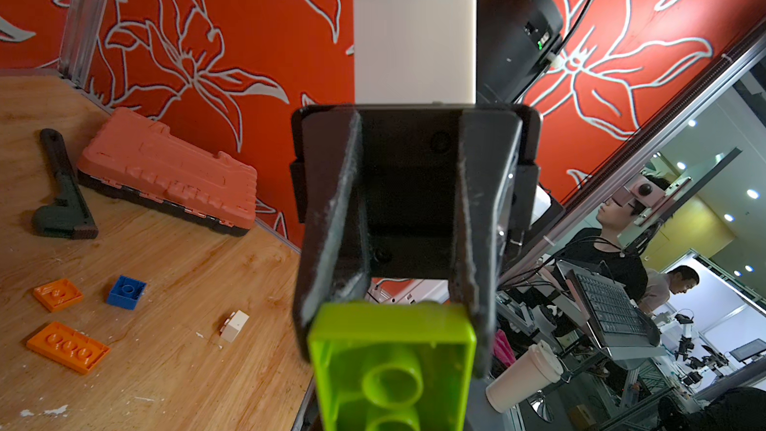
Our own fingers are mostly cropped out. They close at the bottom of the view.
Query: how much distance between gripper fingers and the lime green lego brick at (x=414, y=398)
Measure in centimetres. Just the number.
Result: 3.2
